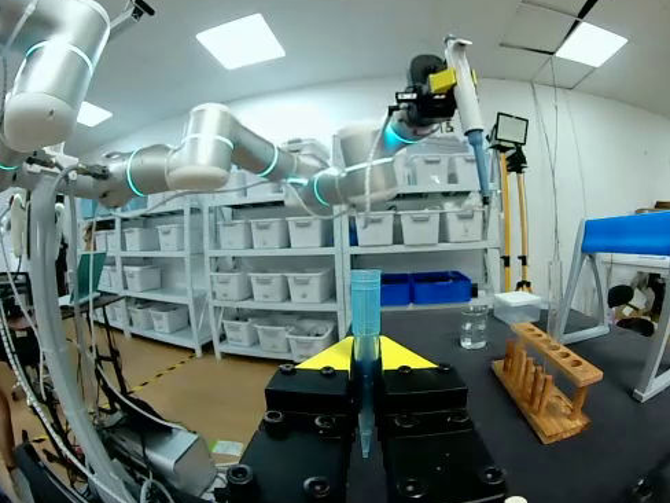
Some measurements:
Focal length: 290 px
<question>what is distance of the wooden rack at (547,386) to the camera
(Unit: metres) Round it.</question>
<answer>0.25 metres</answer>
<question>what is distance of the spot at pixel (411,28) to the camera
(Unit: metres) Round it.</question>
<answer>1.70 metres</answer>
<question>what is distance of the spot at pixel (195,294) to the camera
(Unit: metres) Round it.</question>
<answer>2.60 metres</answer>
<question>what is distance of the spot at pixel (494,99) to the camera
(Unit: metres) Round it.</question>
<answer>2.27 metres</answer>
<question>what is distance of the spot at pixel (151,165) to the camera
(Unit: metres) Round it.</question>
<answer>0.56 metres</answer>
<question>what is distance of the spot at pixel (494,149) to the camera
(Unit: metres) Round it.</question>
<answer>1.71 metres</answer>
